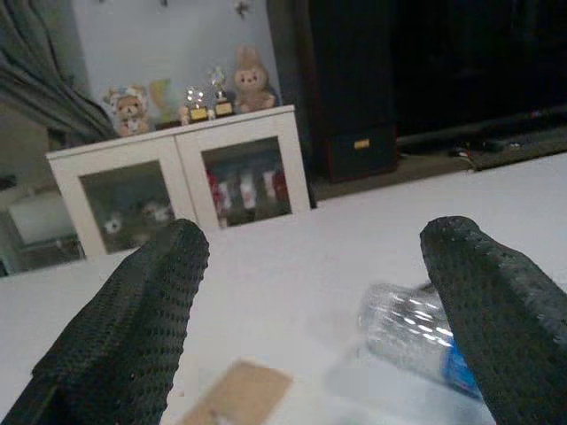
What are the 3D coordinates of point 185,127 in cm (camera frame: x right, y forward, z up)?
(-27.7, 98.5, 23.6)

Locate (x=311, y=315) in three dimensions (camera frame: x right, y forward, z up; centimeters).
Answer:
(2.3, 33.4, -9.5)

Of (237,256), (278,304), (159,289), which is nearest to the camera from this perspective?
(159,289)

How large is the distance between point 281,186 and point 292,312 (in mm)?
779

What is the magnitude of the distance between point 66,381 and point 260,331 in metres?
0.28

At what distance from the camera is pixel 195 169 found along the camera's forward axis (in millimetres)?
1015

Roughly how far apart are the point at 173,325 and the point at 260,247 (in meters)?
0.44

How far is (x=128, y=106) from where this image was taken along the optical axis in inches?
45.30

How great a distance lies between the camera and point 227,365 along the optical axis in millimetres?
291

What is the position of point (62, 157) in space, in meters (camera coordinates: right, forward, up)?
(-0.596, 0.948, 0.150)

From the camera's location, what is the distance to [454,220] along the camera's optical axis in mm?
93

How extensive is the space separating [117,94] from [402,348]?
3.898 ft

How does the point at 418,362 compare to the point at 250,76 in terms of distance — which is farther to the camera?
the point at 250,76

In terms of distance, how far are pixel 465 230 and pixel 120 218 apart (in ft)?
3.66

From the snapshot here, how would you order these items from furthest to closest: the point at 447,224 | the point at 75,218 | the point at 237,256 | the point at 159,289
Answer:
the point at 75,218 → the point at 237,256 → the point at 447,224 → the point at 159,289

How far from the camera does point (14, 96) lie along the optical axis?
1.15 meters

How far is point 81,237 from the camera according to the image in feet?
3.32

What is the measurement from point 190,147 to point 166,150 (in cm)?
6.3

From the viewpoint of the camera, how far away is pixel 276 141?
1.04m

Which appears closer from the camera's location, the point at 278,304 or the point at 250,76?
the point at 278,304

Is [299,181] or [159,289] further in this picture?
[299,181]

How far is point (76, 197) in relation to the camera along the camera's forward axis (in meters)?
0.98

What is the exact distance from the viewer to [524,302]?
0.06 meters
